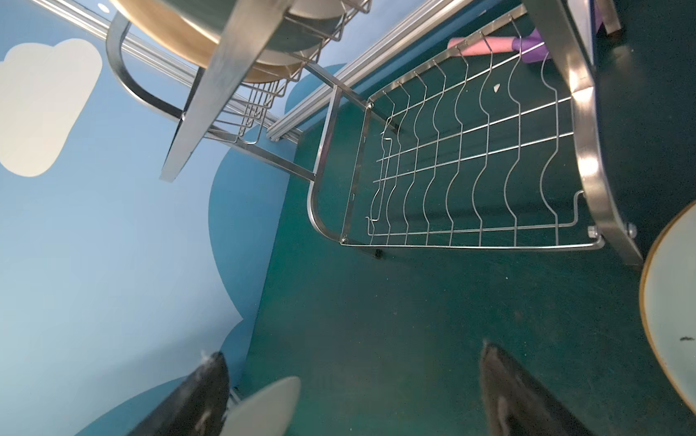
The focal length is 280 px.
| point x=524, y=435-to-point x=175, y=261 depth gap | 629 mm |
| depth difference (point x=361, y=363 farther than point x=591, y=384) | 201 mm |
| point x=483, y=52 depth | 404 mm |
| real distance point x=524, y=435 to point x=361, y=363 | 398 mm |
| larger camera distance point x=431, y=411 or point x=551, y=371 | point x=431, y=411 |
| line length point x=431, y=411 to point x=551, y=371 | 142 mm |
